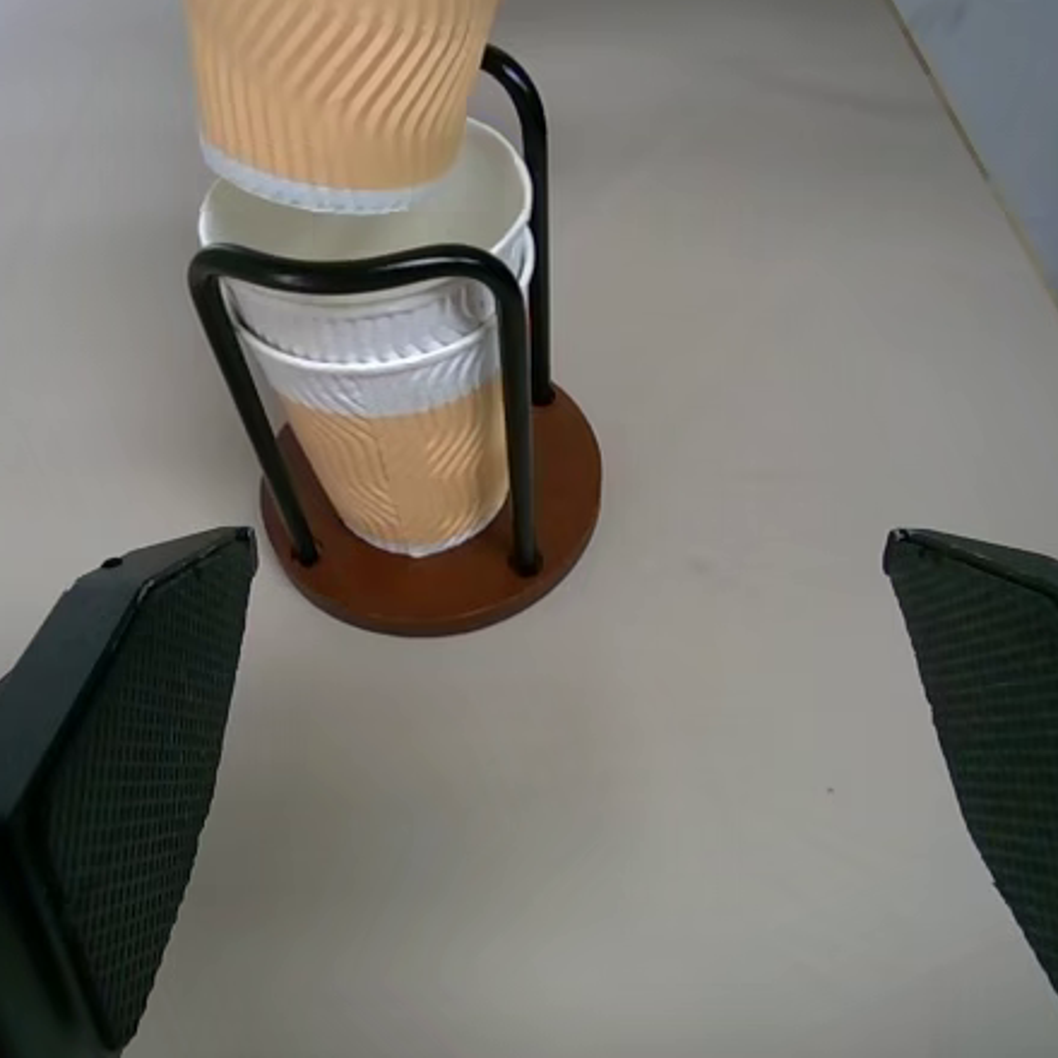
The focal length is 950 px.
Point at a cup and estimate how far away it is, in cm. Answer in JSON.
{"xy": [340, 18], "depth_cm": 14.8}
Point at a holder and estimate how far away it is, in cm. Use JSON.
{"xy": [479, 583], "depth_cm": 24.4}
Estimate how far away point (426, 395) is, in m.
0.200
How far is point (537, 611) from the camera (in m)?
0.259
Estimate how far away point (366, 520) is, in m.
0.238
